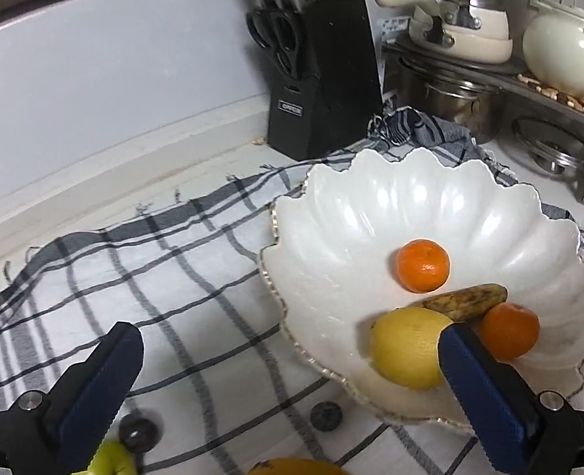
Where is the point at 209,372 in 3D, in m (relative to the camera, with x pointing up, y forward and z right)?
(-0.101, 0.251, -0.061)

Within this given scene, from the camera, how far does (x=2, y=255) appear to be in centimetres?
33.3

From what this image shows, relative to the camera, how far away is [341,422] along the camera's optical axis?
0.22m

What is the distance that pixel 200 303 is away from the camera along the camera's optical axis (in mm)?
299

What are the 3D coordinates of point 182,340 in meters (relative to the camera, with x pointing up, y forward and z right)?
(-0.083, 0.271, -0.087)

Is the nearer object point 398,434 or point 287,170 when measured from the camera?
point 398,434

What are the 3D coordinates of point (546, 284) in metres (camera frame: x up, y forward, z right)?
(-0.045, 0.269, 0.233)

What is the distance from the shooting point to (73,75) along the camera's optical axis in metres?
0.31

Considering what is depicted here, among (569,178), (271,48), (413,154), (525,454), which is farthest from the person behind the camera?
(569,178)

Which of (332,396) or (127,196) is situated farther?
(127,196)

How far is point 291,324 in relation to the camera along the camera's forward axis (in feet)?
0.69

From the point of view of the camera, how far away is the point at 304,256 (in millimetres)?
296

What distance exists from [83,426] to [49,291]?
0.31m

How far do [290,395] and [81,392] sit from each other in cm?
19.2

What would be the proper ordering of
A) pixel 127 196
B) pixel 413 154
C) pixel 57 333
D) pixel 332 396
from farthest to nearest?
pixel 127 196
pixel 413 154
pixel 57 333
pixel 332 396

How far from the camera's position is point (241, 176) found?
44.5 centimetres

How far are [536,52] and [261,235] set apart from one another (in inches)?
18.33

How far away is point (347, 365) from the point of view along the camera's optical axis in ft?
0.77

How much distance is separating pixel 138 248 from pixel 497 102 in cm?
54.6

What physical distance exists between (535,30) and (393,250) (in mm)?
403

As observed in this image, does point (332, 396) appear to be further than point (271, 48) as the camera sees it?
No

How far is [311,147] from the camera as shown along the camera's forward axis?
0.45 m

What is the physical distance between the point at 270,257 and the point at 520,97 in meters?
0.55
